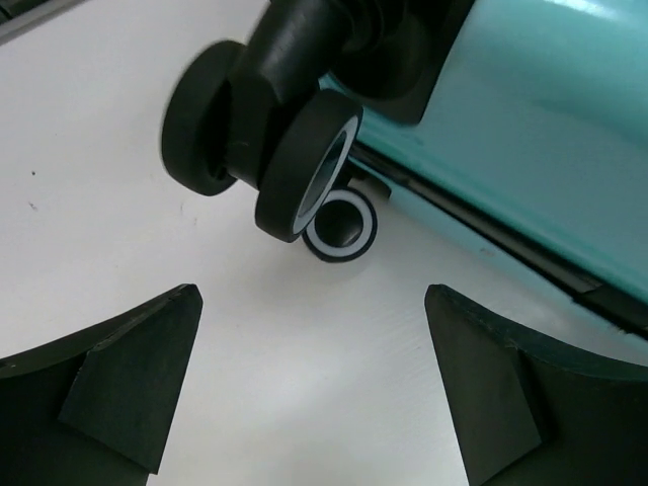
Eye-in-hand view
1. How far away does pixel <89, 96> sit from the point where this was shot?
[A] 40.0 inches [B] 23.3 inches [C] 68.8 inches [D] 13.5 inches
[D] 13.5 inches
2. If I'm looking through this camera, how far away is pixel <616, 369>?
[A] 1.7 inches [B] 1.1 inches [C] 2.7 inches
[C] 2.7 inches
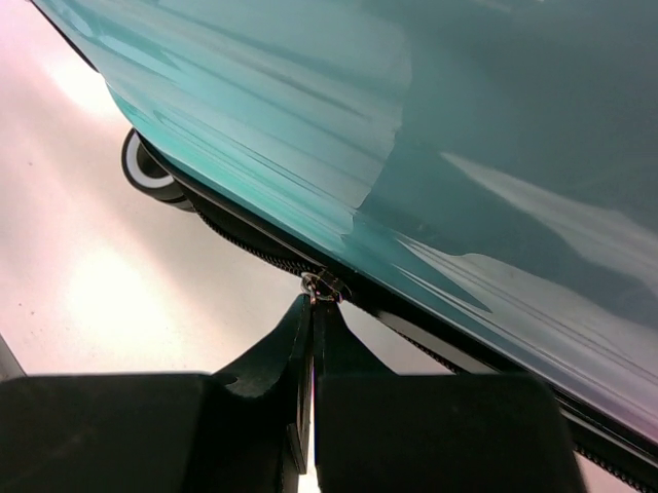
3. How far away does pixel <436, 385> sit from the point where this was shot?
[A] 4.0 inches [B] 1.3 inches [C] 0.7 inches [D] 2.3 inches
[B] 1.3 inches
4. If I'm looking through this camera, how far away is pixel <71, 140>?
[A] 5.9 inches [B] 12.4 inches [C] 2.8 inches [D] 1.3 inches
[B] 12.4 inches
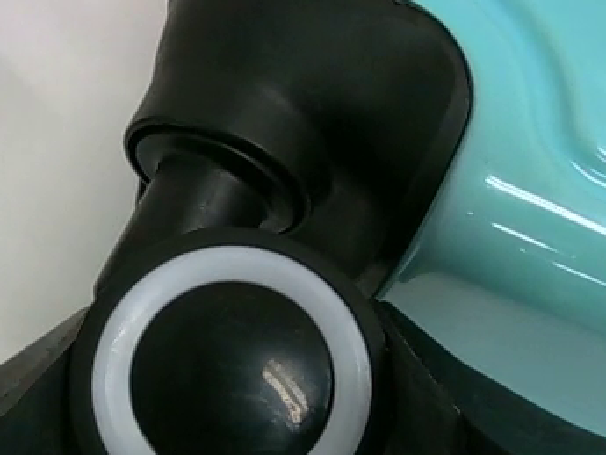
5. How far away does pixel <137, 239> sit from the point where this was shot?
[A] 5.5 inches [B] 3.1 inches
[A] 5.5 inches
6. If I'm looking through this camera, how far away is pixel <313, 155>?
[A] 17.0 inches [B] 9.7 inches [C] 5.5 inches [D] 3.1 inches
[C] 5.5 inches
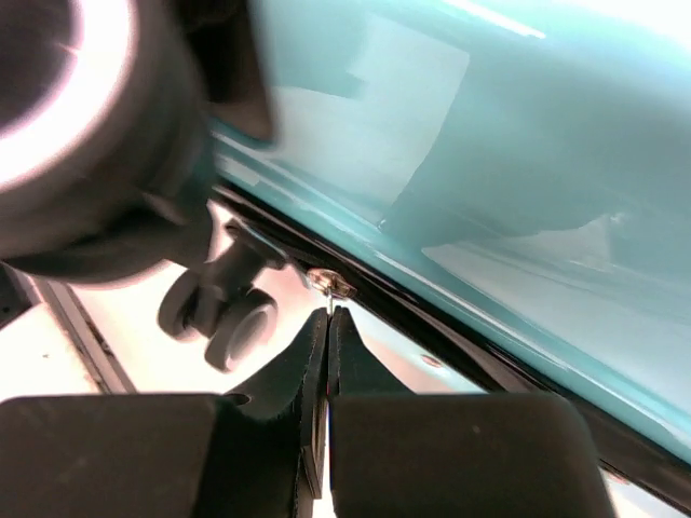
7. How far away does pixel <554, 447> sit from the point where this was shot?
[A] 2.2 inches [B] 1.2 inches [C] 0.7 inches
[B] 1.2 inches
8. If I'm looking through this camera, how far away is pixel <396, 390>?
[A] 1.6 inches [B] 3.1 inches [C] 2.2 inches [D] 1.1 inches
[B] 3.1 inches
